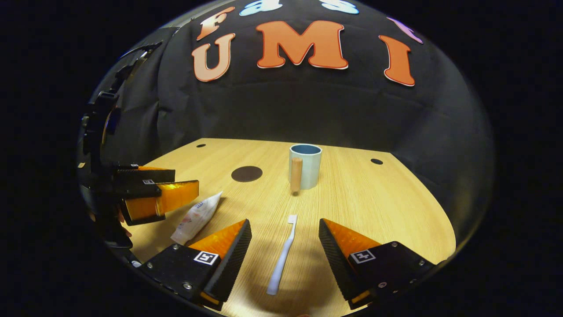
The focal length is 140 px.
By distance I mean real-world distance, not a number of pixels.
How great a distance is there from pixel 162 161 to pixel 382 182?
77.5cm

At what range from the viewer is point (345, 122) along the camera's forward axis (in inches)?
19.61

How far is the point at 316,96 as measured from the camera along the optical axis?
1.526 ft

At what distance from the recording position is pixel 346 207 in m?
0.237

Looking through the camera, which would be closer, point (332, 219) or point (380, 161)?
point (332, 219)

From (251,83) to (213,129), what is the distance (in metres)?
0.341

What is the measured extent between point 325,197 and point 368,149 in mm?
426

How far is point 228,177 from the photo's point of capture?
34.2 centimetres

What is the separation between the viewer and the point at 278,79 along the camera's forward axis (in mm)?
448

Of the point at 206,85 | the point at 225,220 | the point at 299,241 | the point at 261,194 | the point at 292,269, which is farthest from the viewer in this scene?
the point at 206,85

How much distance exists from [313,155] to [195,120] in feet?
2.235

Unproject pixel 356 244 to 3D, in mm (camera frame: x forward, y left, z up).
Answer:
(81, -58, -72)

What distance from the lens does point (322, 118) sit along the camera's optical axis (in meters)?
0.515

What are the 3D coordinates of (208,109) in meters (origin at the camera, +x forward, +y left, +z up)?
(0.592, 0.370, 0.302)

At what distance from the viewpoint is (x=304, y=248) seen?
0.164 m

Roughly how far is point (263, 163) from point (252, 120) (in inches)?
10.95

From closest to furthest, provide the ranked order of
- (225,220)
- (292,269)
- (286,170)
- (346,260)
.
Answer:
(346,260)
(292,269)
(225,220)
(286,170)

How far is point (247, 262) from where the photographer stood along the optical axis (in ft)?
0.457

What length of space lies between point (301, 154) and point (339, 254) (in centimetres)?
21.9

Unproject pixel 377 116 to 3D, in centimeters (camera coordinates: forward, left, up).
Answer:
(44.2, -37.8, 20.8)

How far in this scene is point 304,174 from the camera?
0.948 ft

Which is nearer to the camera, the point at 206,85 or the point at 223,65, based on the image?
the point at 223,65
